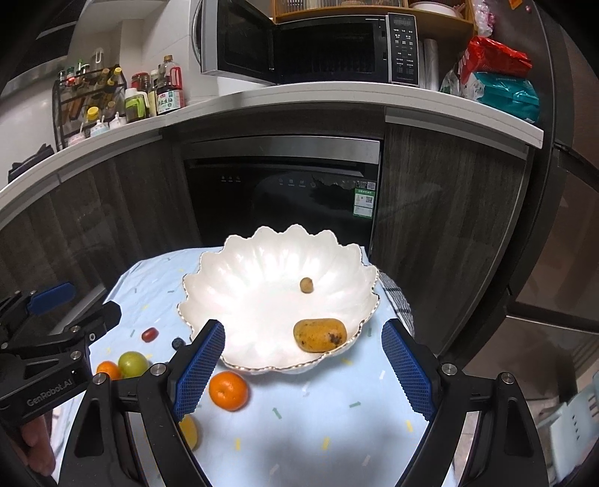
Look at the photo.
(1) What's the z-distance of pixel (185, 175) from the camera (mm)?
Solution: 649 mm
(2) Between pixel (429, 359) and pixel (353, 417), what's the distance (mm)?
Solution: 195 mm
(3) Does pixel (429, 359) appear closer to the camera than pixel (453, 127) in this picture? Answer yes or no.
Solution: yes
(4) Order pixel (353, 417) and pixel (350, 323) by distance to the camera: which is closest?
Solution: pixel (353, 417)
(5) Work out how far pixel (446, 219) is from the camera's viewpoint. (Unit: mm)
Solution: 416 mm
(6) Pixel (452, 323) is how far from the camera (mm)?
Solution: 551 mm
